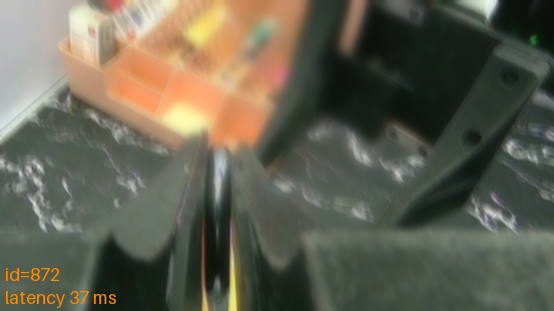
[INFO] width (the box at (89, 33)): 6.2 cm.
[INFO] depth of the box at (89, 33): 64.6 cm.
